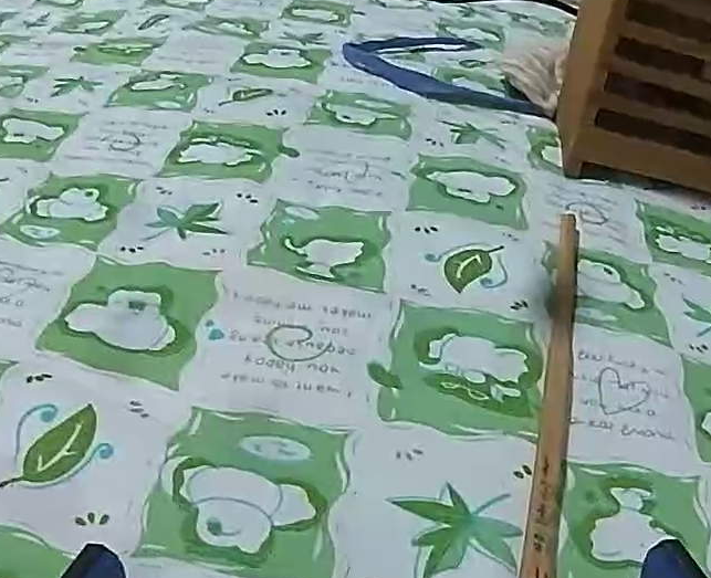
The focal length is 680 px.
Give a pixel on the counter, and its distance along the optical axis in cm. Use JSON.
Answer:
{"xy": [207, 321], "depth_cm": 18.8}

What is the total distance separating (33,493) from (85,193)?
4.87 inches

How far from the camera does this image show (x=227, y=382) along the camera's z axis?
6.76 inches

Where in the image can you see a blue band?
(399, 75)

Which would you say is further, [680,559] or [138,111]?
[138,111]

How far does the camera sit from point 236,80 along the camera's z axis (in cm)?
30.8

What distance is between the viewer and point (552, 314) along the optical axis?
0.670 ft

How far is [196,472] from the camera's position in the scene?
0.490 ft

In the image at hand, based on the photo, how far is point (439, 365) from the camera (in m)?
0.184

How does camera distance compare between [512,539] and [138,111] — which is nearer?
[512,539]

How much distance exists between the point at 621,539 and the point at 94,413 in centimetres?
13.3

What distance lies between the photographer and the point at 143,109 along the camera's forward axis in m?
0.281

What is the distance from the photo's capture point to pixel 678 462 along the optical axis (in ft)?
0.545

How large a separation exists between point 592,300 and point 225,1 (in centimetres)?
31.8

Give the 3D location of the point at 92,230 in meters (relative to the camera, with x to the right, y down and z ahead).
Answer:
(-0.088, -0.021, 0.215)

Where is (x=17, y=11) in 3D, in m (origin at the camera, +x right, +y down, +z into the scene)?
(-0.233, -0.197, 0.402)

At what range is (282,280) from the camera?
0.204 meters

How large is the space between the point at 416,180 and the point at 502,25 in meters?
0.220

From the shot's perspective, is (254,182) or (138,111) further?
(138,111)
